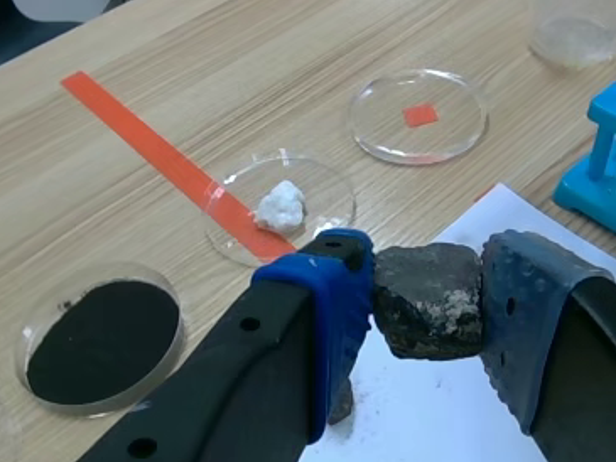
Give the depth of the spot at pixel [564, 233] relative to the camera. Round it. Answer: 0.36 meters
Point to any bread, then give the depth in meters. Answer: I don't see the bread anywhere in the frame.
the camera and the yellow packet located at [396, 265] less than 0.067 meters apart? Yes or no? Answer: I can't answer that: there isn't a yellow packet in the photo.
